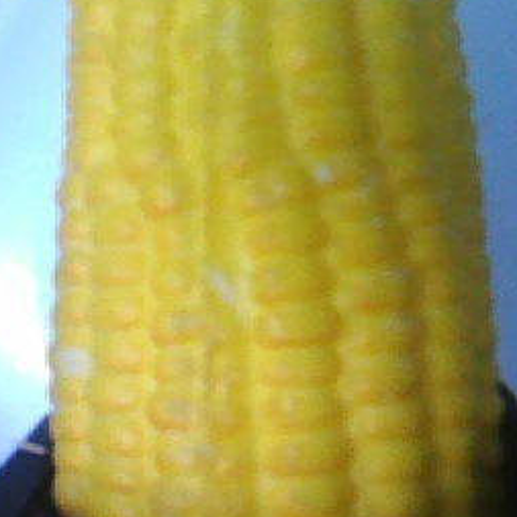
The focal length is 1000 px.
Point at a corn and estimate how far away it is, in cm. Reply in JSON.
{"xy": [278, 491], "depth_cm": 8.1}
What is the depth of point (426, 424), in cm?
8.5
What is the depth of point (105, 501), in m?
0.089
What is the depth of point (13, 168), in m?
0.180
